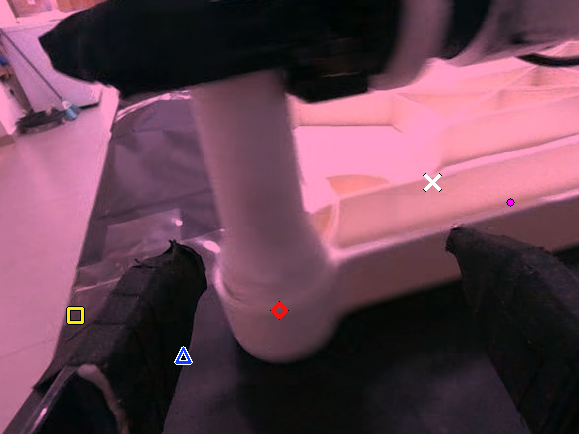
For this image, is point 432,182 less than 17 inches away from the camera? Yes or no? yes
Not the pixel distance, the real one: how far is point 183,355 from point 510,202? 7.0 inches
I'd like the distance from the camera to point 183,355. 3.5 inches
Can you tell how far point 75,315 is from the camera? 9.4 inches
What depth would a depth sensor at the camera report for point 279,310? 6.9 inches
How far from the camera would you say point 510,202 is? 7.8 inches
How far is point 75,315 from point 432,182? 8.4 inches
